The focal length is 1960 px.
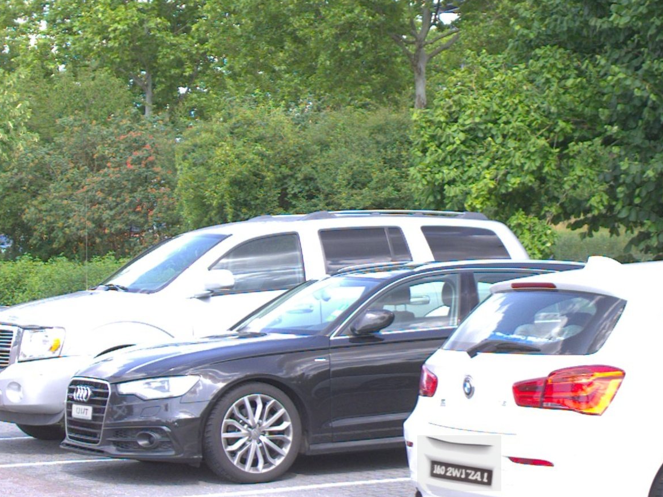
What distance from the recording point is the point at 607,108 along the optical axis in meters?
22.7

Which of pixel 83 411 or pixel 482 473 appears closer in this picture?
pixel 482 473

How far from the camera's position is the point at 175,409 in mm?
12769

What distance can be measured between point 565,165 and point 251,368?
9.86m

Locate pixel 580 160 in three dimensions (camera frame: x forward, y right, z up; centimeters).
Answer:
(2337, 296, 103)

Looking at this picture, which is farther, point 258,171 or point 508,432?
point 258,171

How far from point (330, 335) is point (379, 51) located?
1246 inches

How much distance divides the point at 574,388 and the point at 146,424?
185 inches

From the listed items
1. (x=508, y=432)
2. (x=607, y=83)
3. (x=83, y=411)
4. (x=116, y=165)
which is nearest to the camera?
(x=508, y=432)

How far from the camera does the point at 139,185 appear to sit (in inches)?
1496

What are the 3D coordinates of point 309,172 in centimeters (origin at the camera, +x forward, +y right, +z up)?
(3229, -37, 125)

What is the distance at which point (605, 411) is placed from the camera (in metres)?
8.60

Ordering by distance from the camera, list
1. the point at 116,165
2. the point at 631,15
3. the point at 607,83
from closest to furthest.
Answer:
the point at 631,15, the point at 607,83, the point at 116,165

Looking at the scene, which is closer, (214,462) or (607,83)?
(214,462)

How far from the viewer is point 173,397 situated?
12911 mm

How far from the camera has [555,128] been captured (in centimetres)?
2254

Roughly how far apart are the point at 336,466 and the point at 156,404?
6.81 feet

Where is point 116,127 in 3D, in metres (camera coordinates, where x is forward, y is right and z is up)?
(39.98, -4.41, 2.46)

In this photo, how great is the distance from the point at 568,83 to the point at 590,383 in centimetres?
1456

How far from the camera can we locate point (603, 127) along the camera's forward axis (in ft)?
75.1

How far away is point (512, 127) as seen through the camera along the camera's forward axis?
22.8 meters

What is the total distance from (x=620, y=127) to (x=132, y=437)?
36.5 ft

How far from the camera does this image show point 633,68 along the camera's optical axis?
22493mm
